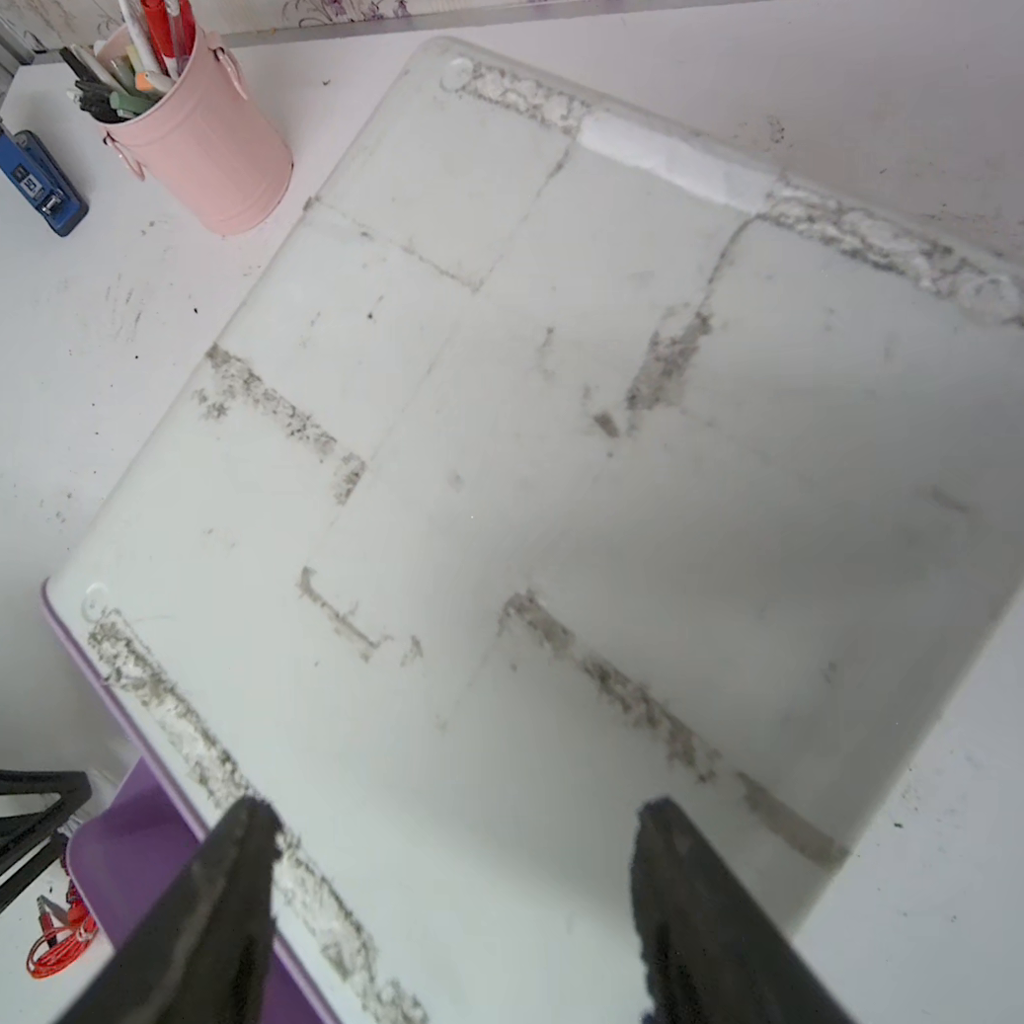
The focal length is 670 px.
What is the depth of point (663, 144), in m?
0.153
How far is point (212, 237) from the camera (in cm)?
53.5
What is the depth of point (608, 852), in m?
0.121
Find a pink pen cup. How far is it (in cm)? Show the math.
Location: (199, 141)
Edges: (165, 97), (279, 202)
Span in the image = sqrt((279 - 165)^2 + (202 - 97)^2) = 155 px
Physical span ≈ 10.6 cm
Distance from the camera = focal length * physical span / span in the image = 670 * 10.6 / 155 = 45.8 cm
